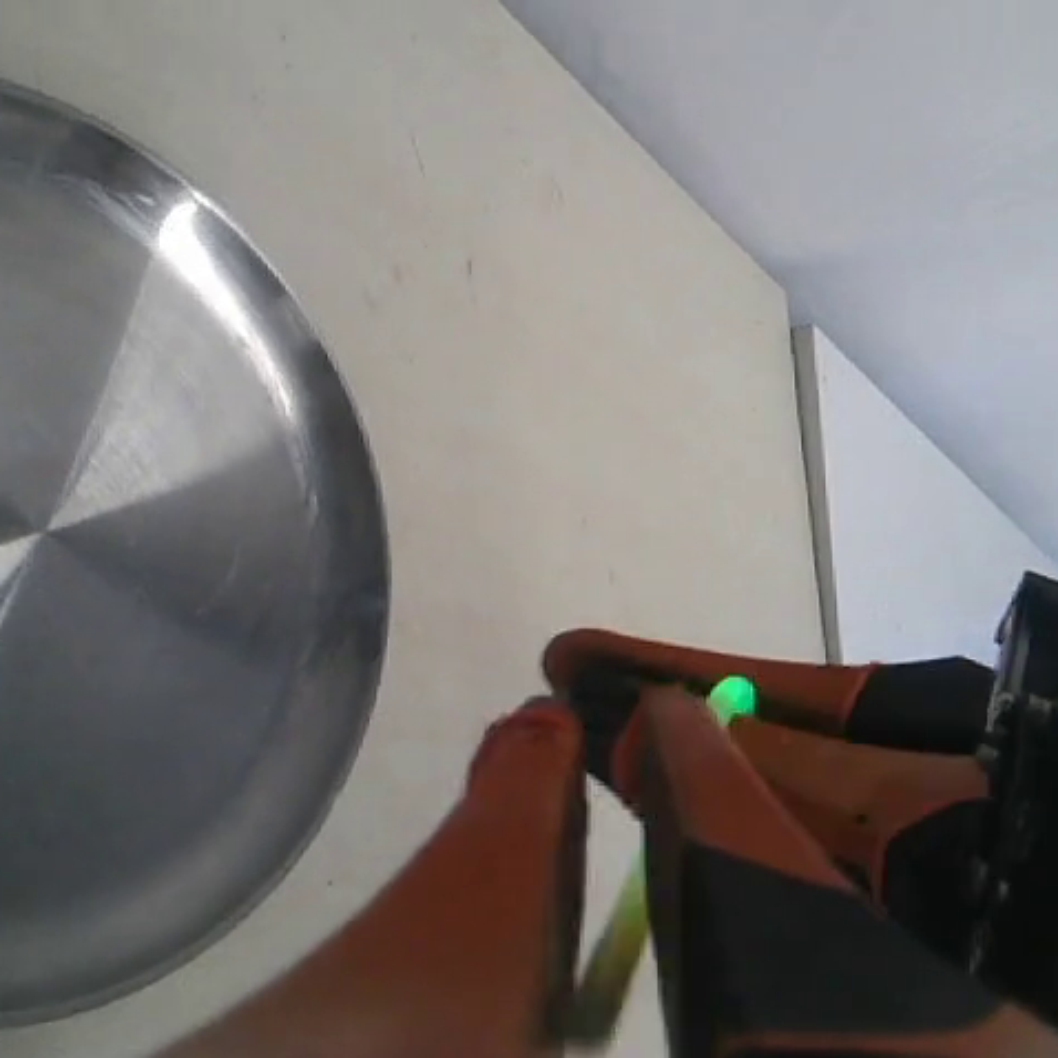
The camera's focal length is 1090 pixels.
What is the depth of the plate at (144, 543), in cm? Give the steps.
True size ≈ 24.4 cm
Edge pixels: (141, 151), (141, 983)
Size in the image = 983 - 151 = 832 px
Depth = focal length · true size / size in the image = 1090 · 24.4 / 832 = 32.0 cm
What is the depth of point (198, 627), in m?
0.333
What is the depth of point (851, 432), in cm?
90.8
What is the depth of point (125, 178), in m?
0.344
